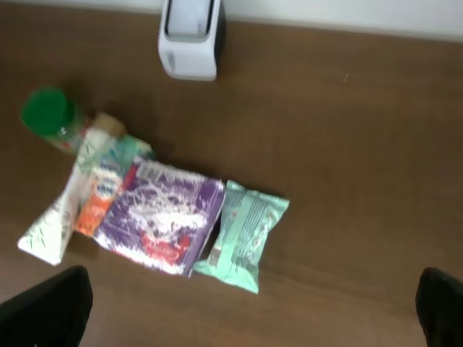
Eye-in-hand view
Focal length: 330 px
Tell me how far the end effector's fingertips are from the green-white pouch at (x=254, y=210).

Around 30.1 cm.

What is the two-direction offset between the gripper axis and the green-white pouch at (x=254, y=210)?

Right by 0.3 cm, down by 14.3 cm.

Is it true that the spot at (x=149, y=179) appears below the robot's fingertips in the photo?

No.

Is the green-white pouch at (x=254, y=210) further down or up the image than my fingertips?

Up.

